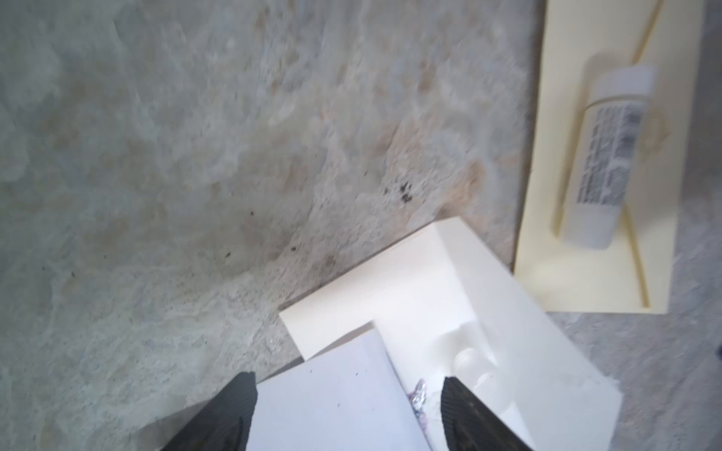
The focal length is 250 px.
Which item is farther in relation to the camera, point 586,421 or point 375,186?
point 586,421

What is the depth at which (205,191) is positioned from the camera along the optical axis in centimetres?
14.9

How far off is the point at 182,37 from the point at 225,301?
0.472 ft

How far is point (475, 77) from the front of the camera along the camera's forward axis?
0.500 ft

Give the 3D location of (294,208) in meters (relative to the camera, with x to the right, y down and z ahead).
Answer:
(-0.033, -0.018, 0.153)

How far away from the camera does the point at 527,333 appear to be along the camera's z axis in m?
0.17

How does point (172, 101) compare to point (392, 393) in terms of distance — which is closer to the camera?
point (172, 101)

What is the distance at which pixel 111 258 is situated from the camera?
149mm

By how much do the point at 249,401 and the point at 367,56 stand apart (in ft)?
0.56

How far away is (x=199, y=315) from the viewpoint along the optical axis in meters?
0.16

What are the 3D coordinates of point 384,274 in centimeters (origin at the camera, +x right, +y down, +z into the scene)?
(2.2, 2.1, 15.9)

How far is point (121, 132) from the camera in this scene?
14.3cm

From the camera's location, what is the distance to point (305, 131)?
0.15 m

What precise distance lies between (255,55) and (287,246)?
0.342 ft

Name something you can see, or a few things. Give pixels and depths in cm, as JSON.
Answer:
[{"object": "letter", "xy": [312, 414], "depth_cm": 16.5}]

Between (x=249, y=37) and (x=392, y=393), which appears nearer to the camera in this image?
(x=249, y=37)

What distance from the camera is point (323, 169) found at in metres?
0.15

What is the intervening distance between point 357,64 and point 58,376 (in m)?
0.25
